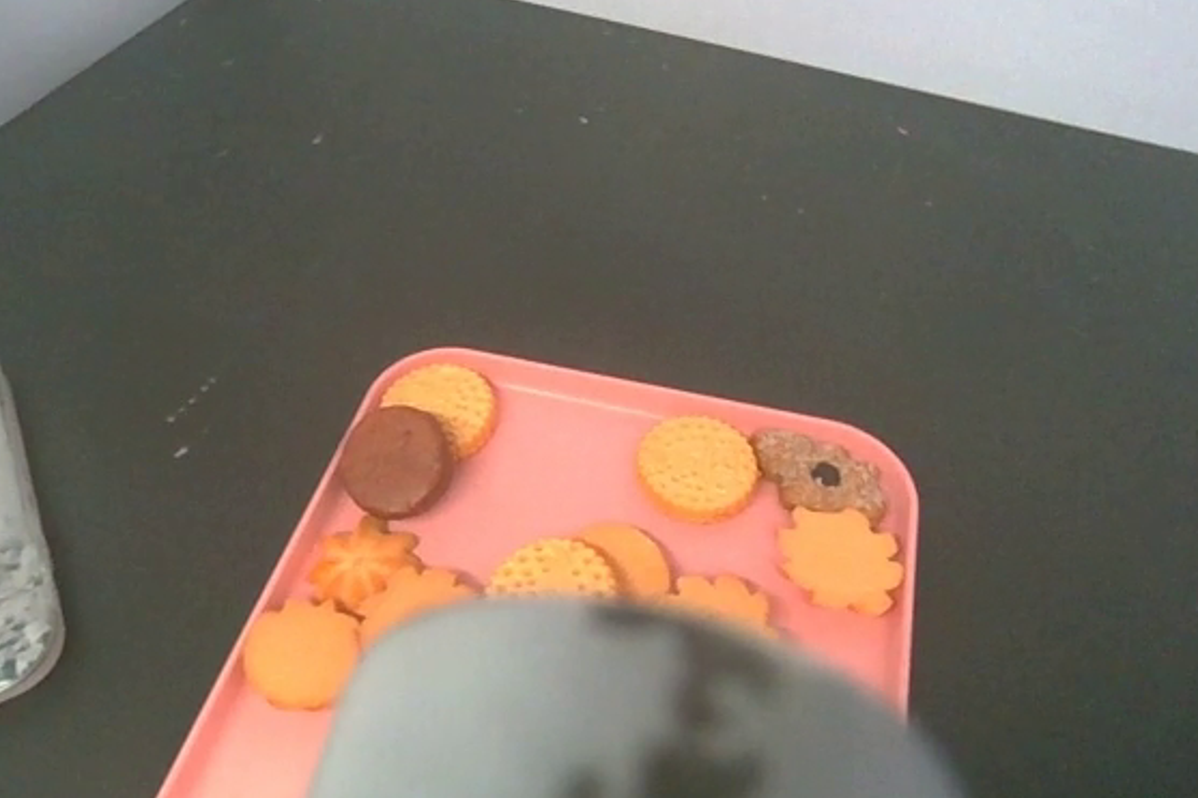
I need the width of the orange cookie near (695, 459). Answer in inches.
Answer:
1.8
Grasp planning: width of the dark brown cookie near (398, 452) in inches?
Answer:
1.7
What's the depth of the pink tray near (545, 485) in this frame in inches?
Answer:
14.5
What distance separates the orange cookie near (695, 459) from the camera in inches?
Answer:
14.2
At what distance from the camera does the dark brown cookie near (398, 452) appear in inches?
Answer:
14.0
